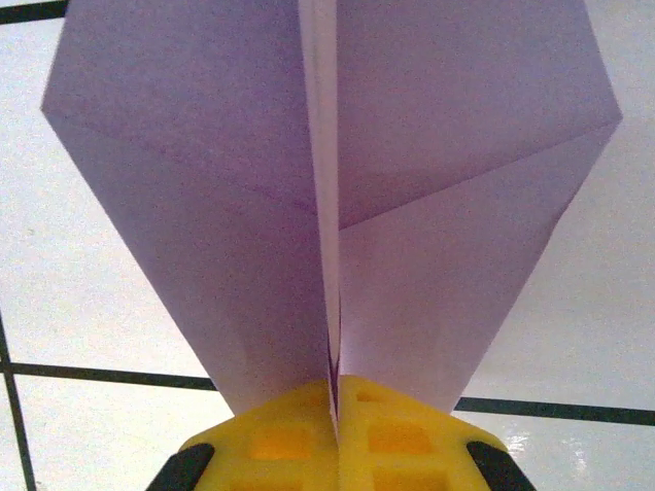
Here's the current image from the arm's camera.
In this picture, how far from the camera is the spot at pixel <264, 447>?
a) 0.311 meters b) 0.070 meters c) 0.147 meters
b) 0.070 meters
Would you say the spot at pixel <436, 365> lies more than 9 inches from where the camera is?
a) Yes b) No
b) No
